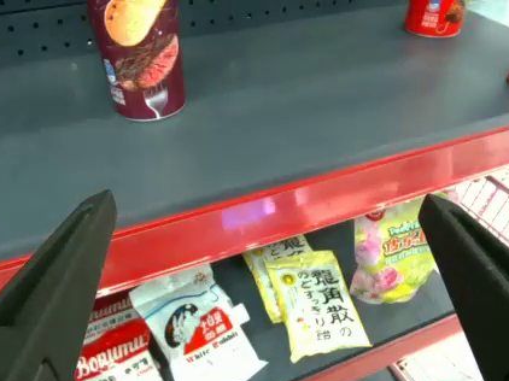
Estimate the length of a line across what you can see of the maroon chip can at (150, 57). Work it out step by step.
Actual size: about 6.5 cm
Edges: (102, 61), (181, 55)
Apparent size = sqrt((181 - 102)^2 + (61 - 55)^2) = 79 px
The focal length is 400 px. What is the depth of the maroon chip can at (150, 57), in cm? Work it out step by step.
Depth = focal length * actual size / apparent size = 400 * 6.5 / 79 = 32.9 cm
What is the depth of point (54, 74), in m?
0.425
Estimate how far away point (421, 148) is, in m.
0.314
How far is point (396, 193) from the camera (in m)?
0.318
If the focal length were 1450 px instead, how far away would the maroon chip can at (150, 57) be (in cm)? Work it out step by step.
Depth = focal length * actual size / apparent size = 1450 * 6.5 / 79 = 119.3 cm
